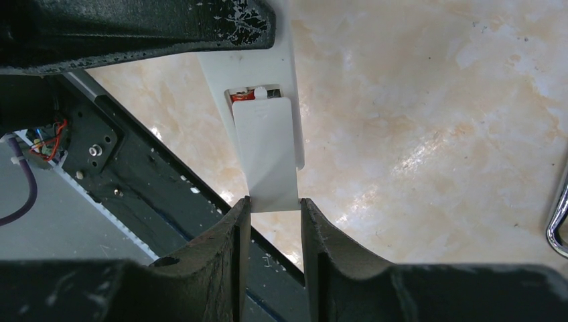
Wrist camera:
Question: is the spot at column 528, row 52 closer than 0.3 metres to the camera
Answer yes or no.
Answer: Yes.

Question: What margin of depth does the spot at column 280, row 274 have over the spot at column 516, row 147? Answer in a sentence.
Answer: The spot at column 280, row 274 sits deeper in the scene than the spot at column 516, row 147, by 0.100 metres.

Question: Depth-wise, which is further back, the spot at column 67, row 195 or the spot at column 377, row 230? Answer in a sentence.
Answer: Out of the spot at column 67, row 195 and the spot at column 377, row 230, the one further from the camera is the spot at column 67, row 195.

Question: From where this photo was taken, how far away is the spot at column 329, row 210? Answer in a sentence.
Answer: Measured from the camera, the spot at column 329, row 210 is 0.284 metres away.

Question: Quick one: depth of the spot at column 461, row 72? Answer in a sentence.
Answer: From the lens, the spot at column 461, row 72 is about 0.216 metres away.

